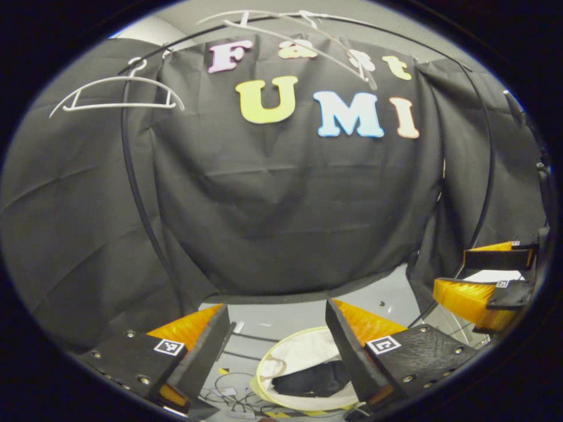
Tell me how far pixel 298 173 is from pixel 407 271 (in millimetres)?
1064

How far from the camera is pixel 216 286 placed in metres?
1.071

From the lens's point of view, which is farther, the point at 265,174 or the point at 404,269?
the point at 404,269

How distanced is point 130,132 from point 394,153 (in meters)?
1.345

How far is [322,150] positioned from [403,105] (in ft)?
1.917

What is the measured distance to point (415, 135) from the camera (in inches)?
29.45

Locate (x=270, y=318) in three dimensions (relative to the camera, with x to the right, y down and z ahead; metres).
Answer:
(-0.060, 0.702, 0.912)

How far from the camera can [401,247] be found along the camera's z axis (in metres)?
0.984

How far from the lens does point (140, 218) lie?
72.7cm

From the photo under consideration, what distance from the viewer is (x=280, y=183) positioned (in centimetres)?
84.8

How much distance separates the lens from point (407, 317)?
2.443 feet

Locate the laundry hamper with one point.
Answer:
(275, 358)

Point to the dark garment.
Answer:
[314, 379]

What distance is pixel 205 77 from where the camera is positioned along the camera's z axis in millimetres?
722

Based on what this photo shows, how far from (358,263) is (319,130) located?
0.840 m

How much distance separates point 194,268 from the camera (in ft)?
3.220

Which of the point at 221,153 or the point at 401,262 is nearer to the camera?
the point at 221,153

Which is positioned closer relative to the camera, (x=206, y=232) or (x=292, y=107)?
(x=292, y=107)

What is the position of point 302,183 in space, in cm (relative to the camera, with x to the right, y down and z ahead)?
(9.9, -14.5, 84.7)

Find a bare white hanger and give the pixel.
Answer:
(117, 97)
